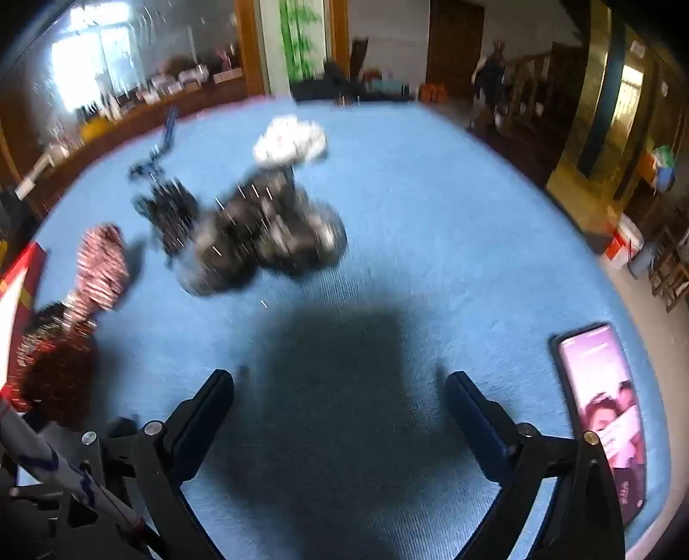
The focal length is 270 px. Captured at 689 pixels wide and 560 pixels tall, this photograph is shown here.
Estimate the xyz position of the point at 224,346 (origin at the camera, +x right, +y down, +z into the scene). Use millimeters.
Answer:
(-67, 28, 141)

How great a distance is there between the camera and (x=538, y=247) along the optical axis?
0.180 meters

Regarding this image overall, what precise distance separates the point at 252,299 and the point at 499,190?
10.27 inches

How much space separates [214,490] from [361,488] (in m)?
0.073

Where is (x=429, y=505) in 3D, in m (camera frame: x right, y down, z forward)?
(0.042, 0.097, 0.090)

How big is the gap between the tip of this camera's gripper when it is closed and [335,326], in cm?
2.7

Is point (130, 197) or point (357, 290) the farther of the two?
point (130, 197)

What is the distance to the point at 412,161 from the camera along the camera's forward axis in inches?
10.07

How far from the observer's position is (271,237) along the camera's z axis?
0.138m

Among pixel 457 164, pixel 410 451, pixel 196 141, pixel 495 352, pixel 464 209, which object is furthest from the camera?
pixel 196 141

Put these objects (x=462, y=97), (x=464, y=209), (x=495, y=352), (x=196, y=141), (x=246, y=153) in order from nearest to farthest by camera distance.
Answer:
(x=495, y=352), (x=464, y=209), (x=246, y=153), (x=196, y=141), (x=462, y=97)

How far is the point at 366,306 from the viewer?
0.503 feet

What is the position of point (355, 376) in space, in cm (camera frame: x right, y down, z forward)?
(0.8, 4.0, 13.0)

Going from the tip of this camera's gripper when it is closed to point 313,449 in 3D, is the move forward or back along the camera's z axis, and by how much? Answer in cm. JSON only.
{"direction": "back", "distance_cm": 2.0}

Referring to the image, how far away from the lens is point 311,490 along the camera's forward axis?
9.8cm

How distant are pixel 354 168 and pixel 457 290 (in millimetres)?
167

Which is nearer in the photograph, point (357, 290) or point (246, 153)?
point (357, 290)

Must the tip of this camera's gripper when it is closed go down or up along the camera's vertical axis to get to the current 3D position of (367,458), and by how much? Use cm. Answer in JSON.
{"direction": "down", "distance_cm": 3.8}

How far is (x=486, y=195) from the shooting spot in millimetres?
219

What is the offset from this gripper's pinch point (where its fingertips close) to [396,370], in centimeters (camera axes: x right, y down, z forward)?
(2.8, 0.1, 0.2)

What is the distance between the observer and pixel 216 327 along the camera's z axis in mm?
148

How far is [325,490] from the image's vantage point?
9.8 centimetres

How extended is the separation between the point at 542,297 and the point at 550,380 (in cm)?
6.3

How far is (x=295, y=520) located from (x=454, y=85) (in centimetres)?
463.8

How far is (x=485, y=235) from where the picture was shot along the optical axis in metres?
0.186

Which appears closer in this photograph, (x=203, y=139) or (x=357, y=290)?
(x=357, y=290)

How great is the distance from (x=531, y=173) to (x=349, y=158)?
85.97 inches
